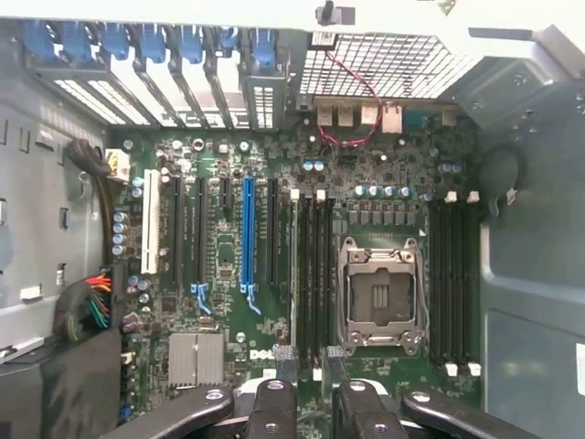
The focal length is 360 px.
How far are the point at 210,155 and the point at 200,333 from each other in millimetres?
154

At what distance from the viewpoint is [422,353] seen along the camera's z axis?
1.041 feet

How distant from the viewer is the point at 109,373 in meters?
0.259

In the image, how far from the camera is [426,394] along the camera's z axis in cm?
10.1

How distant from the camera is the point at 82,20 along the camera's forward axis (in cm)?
16.9

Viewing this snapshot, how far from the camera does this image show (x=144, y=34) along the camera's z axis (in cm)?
19.2

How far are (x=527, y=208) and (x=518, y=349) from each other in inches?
4.29

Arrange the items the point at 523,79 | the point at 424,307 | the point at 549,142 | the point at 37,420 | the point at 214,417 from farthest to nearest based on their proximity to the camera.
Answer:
the point at 424,307 > the point at 549,142 > the point at 523,79 > the point at 37,420 > the point at 214,417

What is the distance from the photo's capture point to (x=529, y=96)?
0.728ft

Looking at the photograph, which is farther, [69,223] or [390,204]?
[390,204]

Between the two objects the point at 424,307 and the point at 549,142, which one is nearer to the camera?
the point at 549,142

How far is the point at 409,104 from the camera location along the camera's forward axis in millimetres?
300

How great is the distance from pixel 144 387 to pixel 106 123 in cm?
22.4

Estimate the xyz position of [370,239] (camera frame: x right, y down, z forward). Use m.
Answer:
(0.070, 0.014, 0.319)

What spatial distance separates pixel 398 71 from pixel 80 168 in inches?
9.11

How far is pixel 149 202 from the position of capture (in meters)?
0.298

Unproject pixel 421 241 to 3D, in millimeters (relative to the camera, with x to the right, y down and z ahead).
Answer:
(117, 16, 322)
